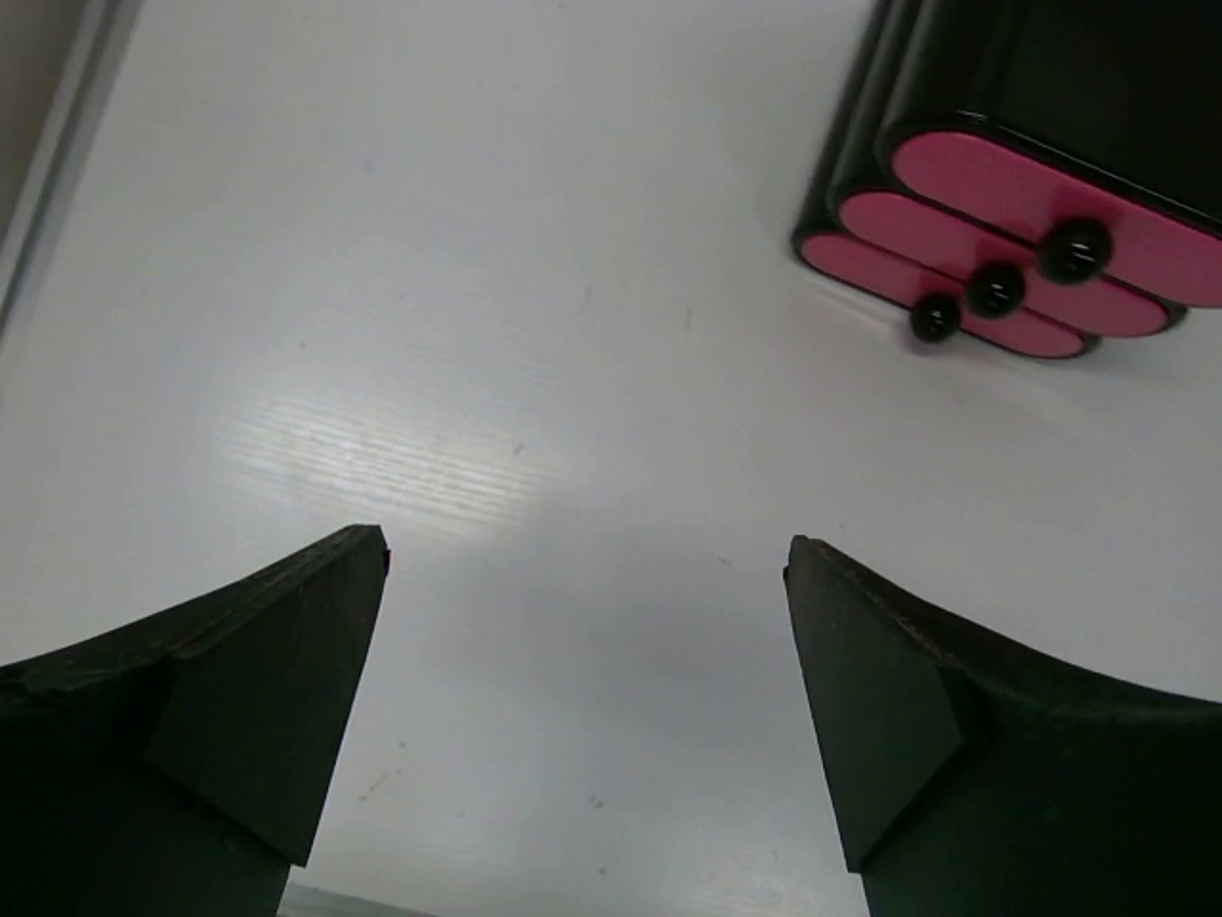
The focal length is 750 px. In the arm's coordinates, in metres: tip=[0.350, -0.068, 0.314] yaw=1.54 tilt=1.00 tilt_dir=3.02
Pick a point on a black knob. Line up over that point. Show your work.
Black knob: at (1075, 253)
Where the gripper would land: (535, 548)
Gap right in the image ~ 0.226 m
Gap up in the image ~ 0.129 m
Image right, in the arm's axes = (cos(yaw), sin(yaw)) = (cos(1.54), sin(1.54)) = (0.031, 1.000)
Image up, in the arm's axes = (-sin(yaw), cos(yaw)) = (-1.000, 0.031)
Move = gap right * image right + gap up * image up = 0.226 * (0.031, 1.000) + 0.129 * (-1.000, 0.031) = (-0.122, 0.230) m
New position = tip + move = (0.350, -0.068) + (-0.122, 0.230) = (0.228, 0.162) m
Distance to move = sqrt((-0.122)**2 + 0.230**2) = 0.260 m
Lined up to begin with (within 0.02 m)? 0.260 >= 0.02, so no
